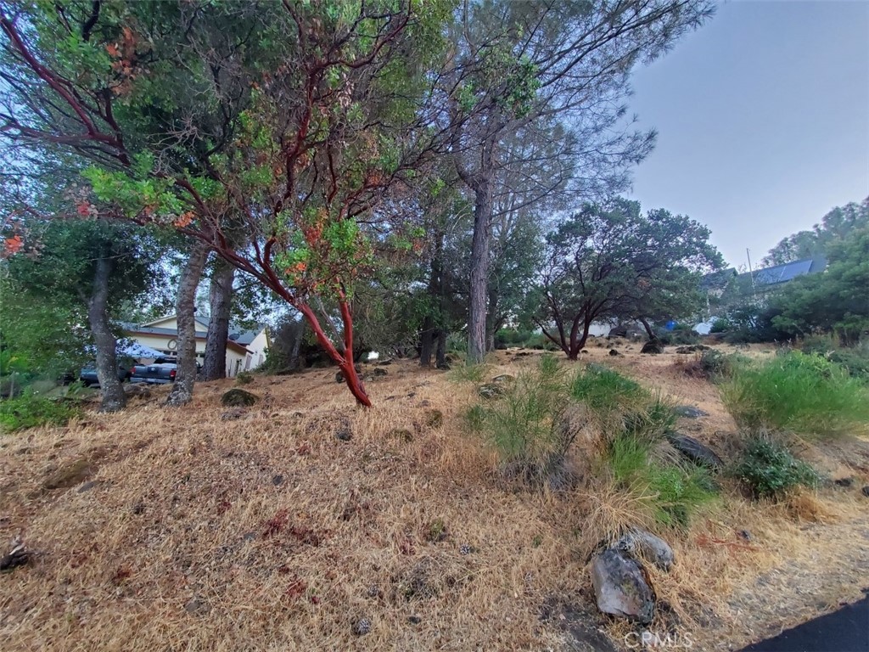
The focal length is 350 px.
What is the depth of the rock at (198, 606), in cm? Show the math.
Opposite edges: (185, 605), (209, 607)
Actual size ≈ 13.4 cm
Size in the image = √((209 − 185)² + (607 − 605)²) = 24 px
Distance = focal length × actual size / size in the image = 350 × 13.4 / 24 = 195.4 cm
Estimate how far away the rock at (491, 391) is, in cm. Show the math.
Opposite edges: (477, 390), (503, 390)
Actual size ≈ 29.7 cm
Size in the image = 503 − 477 = 26 px
Distance = focal length × actual size / size in the image = 350 × 29.7 / 26 = 399.8 cm
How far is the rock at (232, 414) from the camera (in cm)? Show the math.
Opposite edges: (221, 415), (246, 412)
Actual size ≈ 30.6 cm
Size in the image = √((246 − 221)² + (415 − 412)²) = 25 px
Distance = focal length × actual size / size in the image = 350 × 30.6 / 25 = 428.4 cm
